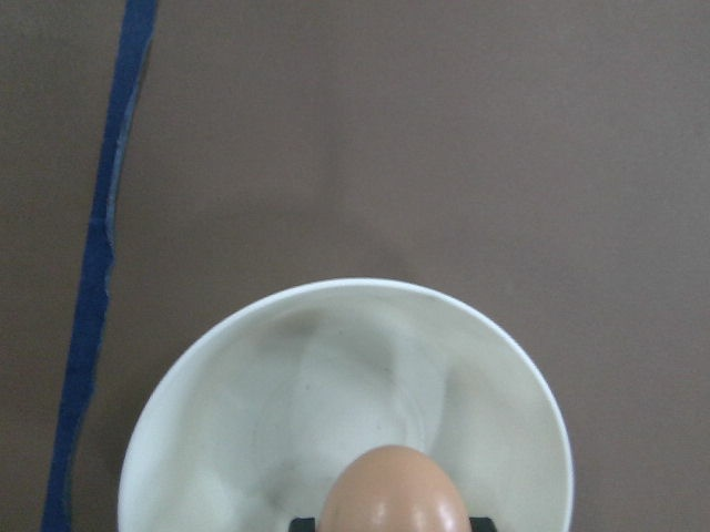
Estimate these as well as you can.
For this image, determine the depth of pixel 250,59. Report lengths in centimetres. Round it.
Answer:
17 centimeters
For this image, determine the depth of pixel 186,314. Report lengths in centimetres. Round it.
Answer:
17 centimeters
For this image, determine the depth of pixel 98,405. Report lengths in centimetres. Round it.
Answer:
17 centimeters
